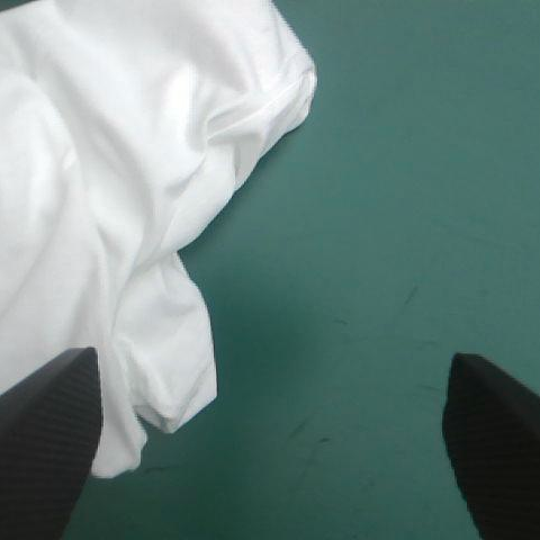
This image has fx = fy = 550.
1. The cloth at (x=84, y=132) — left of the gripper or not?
yes
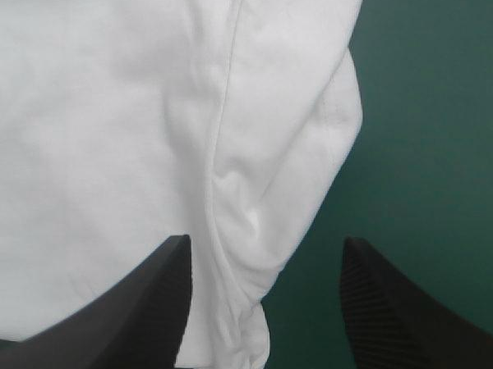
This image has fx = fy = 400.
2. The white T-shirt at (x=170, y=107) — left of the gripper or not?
yes
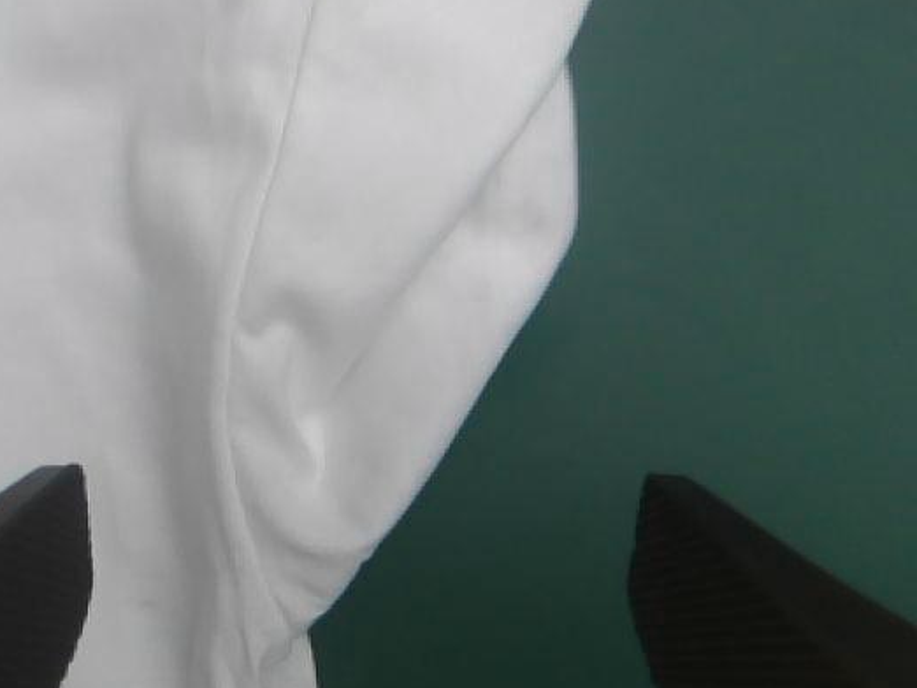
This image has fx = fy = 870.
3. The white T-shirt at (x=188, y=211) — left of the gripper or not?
yes
